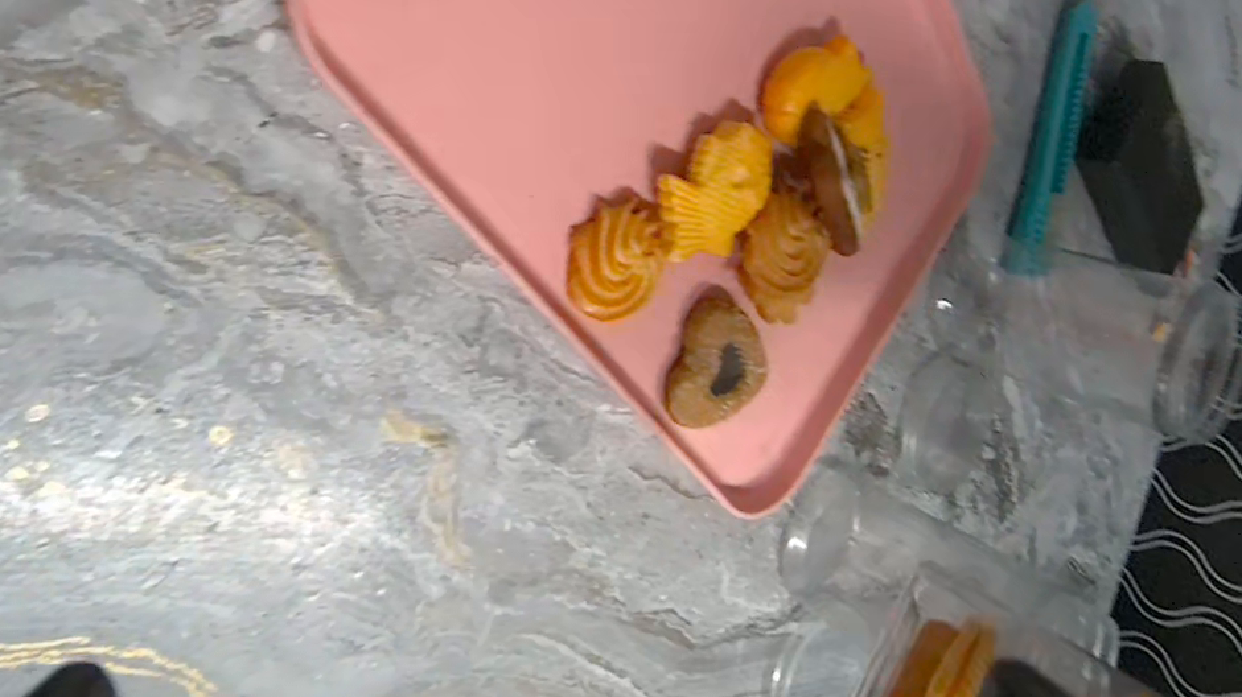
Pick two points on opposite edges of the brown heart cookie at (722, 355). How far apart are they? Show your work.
True size ≈ 4.6 cm
Edges: (700, 426), (739, 306)
Apparent size = √((739 − 700)² + (426 − 306)²) = 126 px
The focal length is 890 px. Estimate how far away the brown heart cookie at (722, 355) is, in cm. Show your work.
Depth = focal length × true size ÷ apparent size = 890 × 4.6 ÷ 126 = 32.5 cm
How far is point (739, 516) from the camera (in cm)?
38.6
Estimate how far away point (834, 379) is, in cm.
39.9
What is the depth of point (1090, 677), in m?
0.295
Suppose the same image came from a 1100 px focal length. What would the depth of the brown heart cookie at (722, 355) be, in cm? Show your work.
Depth = focal length × true size ÷ apparent size = 1100 × 4.6 ÷ 126 = 40.2 cm
